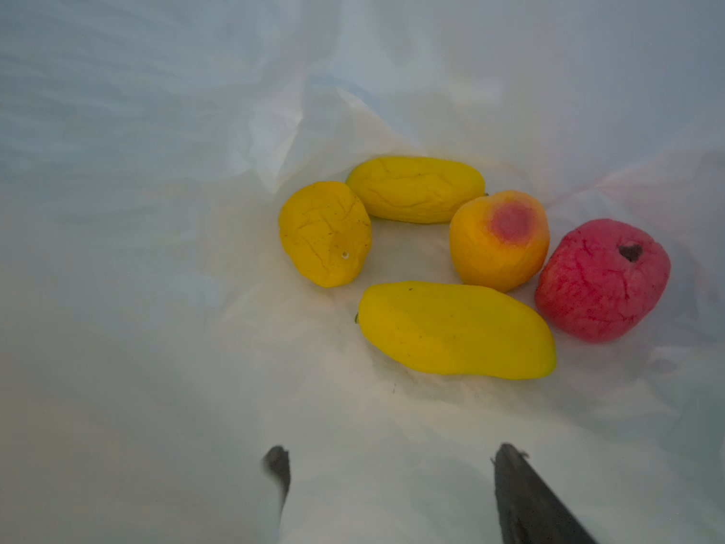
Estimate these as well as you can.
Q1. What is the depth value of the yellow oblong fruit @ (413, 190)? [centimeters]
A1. About 25 centimeters.

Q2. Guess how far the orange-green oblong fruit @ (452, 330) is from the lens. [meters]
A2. About 0.20 meters.

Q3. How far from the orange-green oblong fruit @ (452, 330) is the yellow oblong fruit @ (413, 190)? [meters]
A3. About 0.11 meters.

